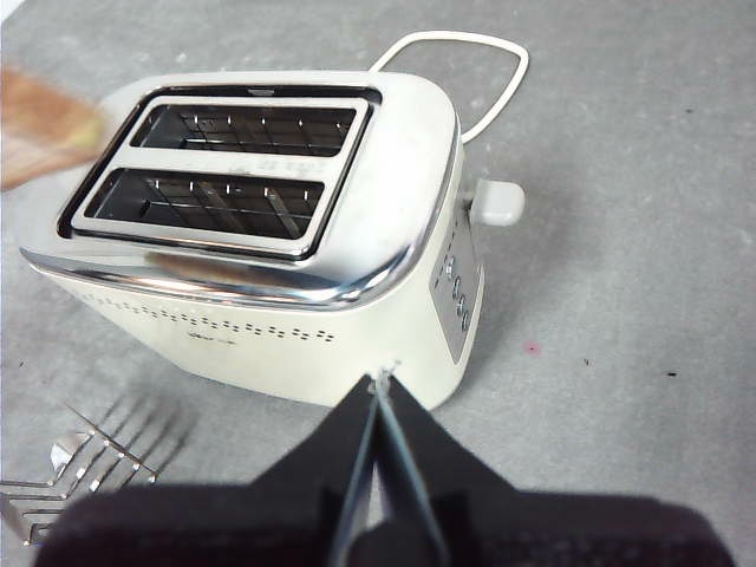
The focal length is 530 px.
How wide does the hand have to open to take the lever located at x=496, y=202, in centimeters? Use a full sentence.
The real width of the lever located at x=496, y=202 is roughly 2.9 cm.
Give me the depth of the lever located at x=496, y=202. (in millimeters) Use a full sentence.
The lever located at x=496, y=202 has a depth from the camera of 307 mm.
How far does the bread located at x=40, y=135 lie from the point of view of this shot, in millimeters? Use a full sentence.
From the lens, the bread located at x=40, y=135 is about 201 mm away.
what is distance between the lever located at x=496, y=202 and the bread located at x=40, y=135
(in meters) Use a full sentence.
The lever located at x=496, y=202 and the bread located at x=40, y=135 are 0.221 m apart.
